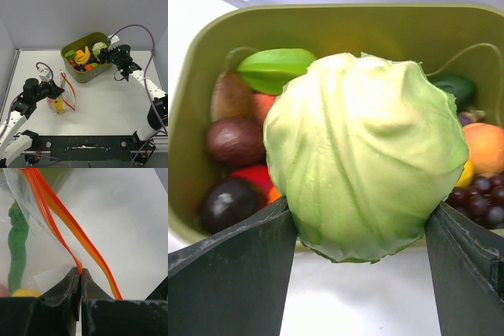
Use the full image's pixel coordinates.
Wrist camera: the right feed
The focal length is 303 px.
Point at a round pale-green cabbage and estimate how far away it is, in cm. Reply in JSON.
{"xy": [362, 154], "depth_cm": 10.7}
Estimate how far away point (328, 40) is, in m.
0.38
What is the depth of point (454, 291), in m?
0.10
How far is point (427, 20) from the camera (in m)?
0.36
